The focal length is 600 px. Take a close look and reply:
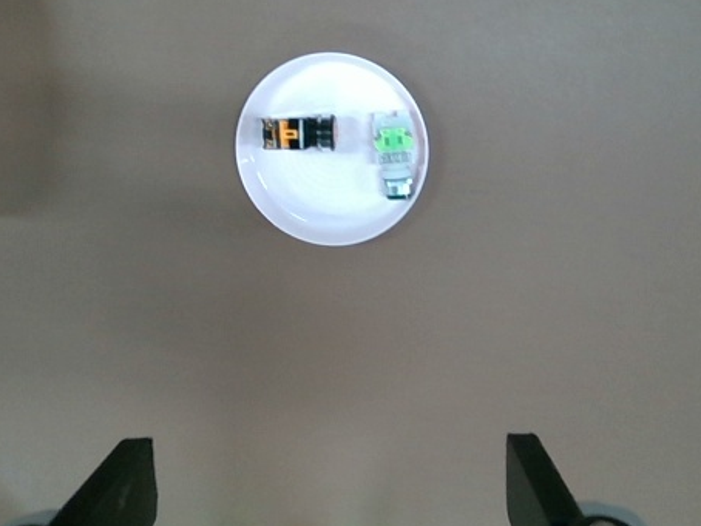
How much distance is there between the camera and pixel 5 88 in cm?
59.3

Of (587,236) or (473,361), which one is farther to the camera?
(473,361)

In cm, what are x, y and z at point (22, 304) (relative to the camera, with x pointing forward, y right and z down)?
(66.9, -36.1, 4.5)

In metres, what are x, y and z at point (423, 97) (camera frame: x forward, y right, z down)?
(0.557, 0.070, -0.157)

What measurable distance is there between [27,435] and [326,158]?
493 millimetres

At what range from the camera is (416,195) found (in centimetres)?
57.4

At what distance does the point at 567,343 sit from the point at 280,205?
1.077 ft

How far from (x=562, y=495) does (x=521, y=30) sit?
1.633 ft

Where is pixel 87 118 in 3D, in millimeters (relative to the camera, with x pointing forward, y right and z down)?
(595, -262, -145)

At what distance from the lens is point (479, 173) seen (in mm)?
573

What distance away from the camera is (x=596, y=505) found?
0.675m

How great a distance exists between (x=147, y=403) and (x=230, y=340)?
0.131 meters

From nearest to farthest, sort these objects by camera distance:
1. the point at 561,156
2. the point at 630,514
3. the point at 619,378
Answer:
the point at 561,156, the point at 619,378, the point at 630,514

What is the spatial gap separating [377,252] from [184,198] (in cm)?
20.4

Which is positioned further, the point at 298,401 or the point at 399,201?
the point at 298,401

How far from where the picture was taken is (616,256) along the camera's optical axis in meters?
0.585

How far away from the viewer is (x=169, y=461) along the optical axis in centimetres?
71.5

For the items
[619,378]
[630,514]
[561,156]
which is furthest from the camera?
[630,514]

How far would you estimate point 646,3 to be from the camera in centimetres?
51.1

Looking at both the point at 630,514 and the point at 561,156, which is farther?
the point at 630,514

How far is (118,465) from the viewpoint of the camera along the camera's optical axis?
13.7cm

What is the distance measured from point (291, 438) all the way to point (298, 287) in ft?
0.601

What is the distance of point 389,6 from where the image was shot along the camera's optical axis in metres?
0.535
